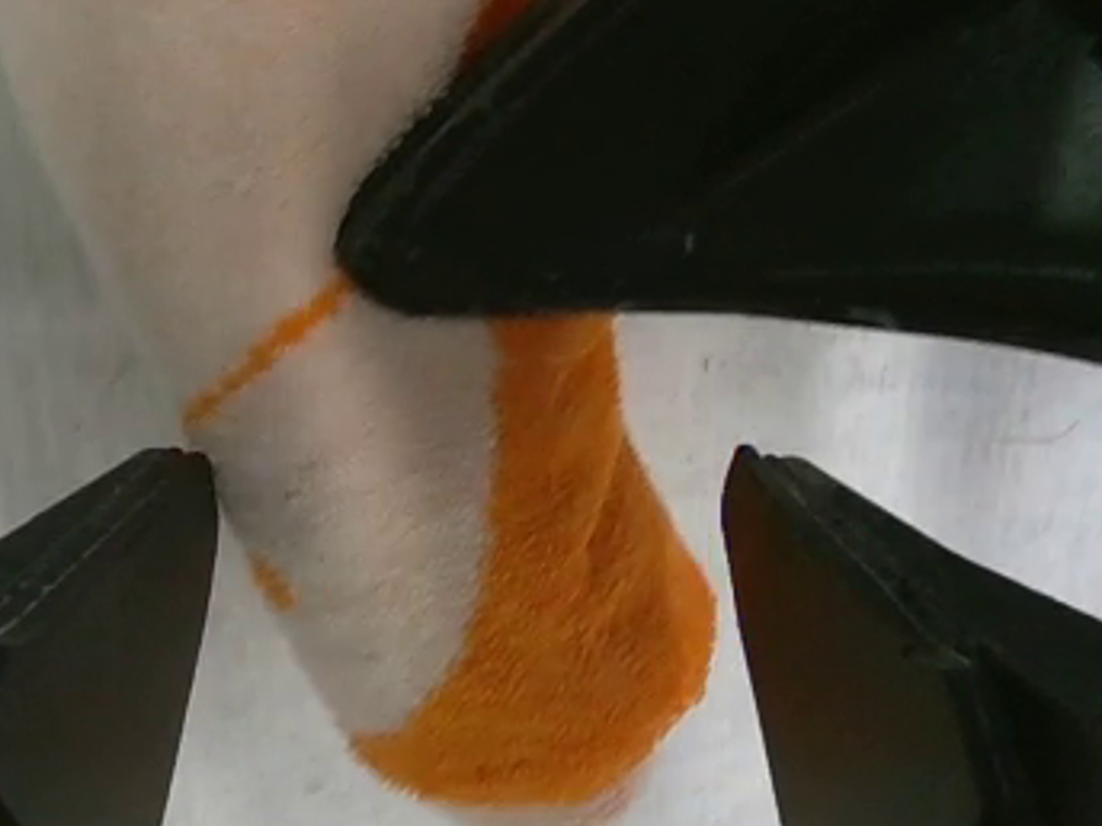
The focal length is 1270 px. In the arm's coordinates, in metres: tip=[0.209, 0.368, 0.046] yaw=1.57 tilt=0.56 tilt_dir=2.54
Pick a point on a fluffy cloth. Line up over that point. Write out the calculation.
Fluffy cloth: at (225, 27)
Spot straight below the gripper: (445, 460)
Gap right in the picture ≈ -0.022 m
Gap up in the picture ≈ 0.052 m
Picture right, in the arm's axes = (cos(yaw), sin(yaw)) = (cos(1.57), sin(1.57)) = (0.001, 1.000)
Picture up, in the arm's axes = (-sin(yaw), cos(yaw)) = (-1.000, 0.001)
Move = gap right × picture right + gap up × picture up = -0.022 × (0.001, 1.000) + 0.052 × (-1.000, 0.001) = (-0.052, -0.022) m
Goal = tip + move = (0.209, 0.368) + (-0.052, -0.022) = (0.157, 0.346) m
Distance to move = √((-0.052)² + (-0.022)²) = 0.056 m
Already lined up (within 0.02 m)? 0.056 ≥ 0.02, so no
